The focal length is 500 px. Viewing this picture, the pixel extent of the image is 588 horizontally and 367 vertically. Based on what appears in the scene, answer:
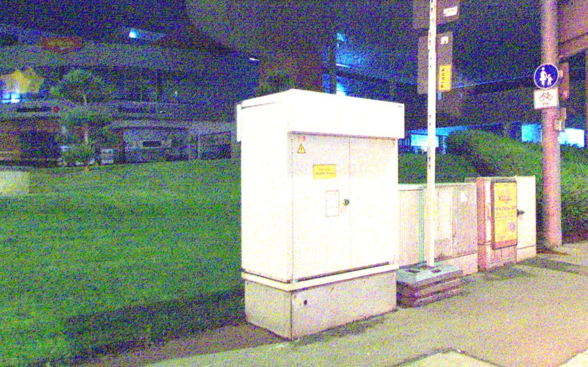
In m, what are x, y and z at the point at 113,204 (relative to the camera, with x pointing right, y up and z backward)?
(-2.57, -0.28, -7.49)

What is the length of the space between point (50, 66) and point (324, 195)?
192ft

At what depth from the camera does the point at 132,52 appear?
1959 inches

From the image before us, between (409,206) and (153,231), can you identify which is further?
(153,231)

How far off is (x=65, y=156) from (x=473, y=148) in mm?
11379

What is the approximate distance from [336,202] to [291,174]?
0.51m

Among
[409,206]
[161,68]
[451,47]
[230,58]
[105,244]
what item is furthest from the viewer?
[230,58]

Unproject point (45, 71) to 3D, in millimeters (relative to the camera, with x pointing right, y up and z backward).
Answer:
(-27047, 11863, -57348)

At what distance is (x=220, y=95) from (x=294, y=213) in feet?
167

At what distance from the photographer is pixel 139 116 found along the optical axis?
50136 millimetres

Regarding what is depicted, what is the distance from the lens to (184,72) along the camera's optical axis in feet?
172

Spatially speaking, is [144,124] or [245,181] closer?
[245,181]

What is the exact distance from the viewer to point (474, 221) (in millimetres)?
6109

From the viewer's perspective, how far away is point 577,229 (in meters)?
8.69

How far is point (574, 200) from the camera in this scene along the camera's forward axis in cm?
866

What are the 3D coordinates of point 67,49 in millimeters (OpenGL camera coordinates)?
(-21337, 12306, -49363)

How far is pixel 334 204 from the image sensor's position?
13.8ft

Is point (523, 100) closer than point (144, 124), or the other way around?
point (523, 100)

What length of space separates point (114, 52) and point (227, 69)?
1093 cm

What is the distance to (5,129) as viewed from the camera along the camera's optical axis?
58992 mm

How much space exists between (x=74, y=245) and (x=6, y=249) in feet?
2.00

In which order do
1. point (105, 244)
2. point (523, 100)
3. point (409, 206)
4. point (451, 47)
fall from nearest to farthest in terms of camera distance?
point (451, 47) → point (409, 206) → point (105, 244) → point (523, 100)

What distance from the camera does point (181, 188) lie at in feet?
32.2
